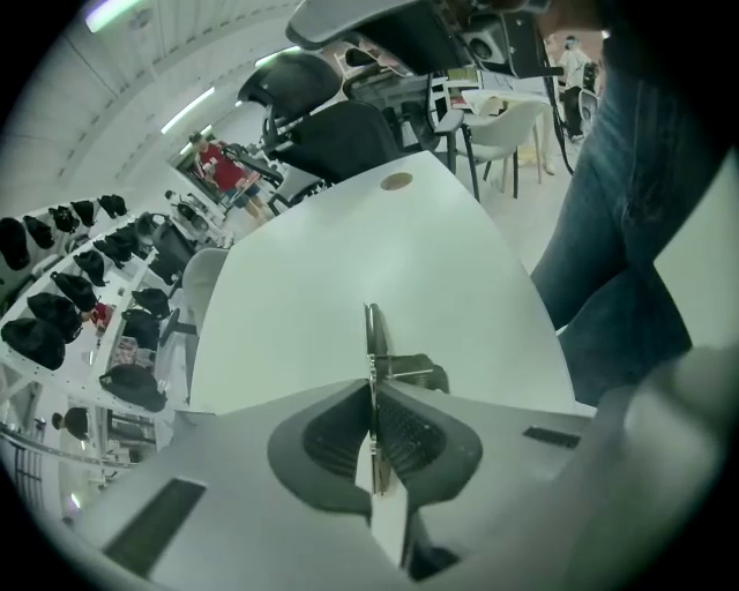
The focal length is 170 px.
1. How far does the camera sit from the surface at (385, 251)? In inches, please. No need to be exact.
9 in
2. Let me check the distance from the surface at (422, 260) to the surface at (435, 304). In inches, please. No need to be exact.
2 in
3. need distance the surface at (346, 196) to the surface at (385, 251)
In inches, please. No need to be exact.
7 in
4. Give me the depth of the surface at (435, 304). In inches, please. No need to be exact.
7 in
